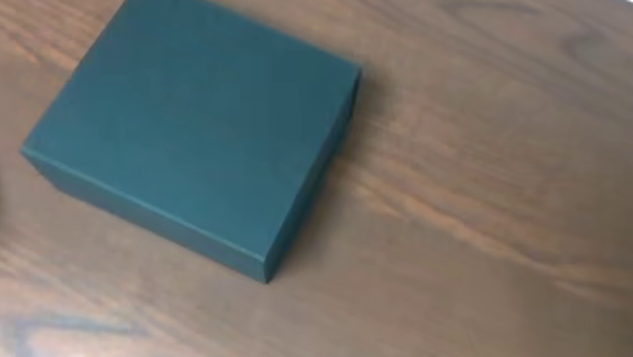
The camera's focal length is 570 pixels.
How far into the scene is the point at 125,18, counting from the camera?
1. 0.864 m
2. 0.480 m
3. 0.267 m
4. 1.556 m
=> 2
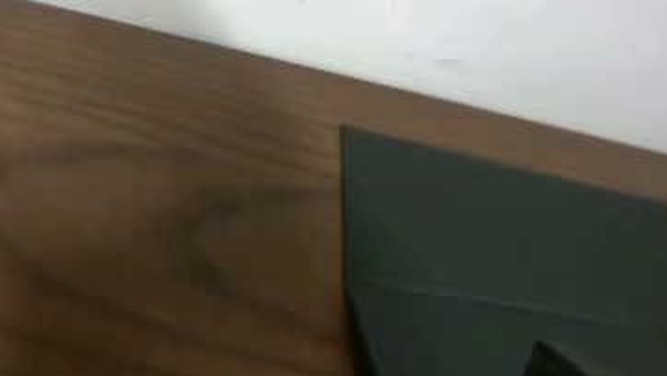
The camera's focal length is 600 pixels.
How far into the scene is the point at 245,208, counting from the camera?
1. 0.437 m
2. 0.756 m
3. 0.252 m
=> 3
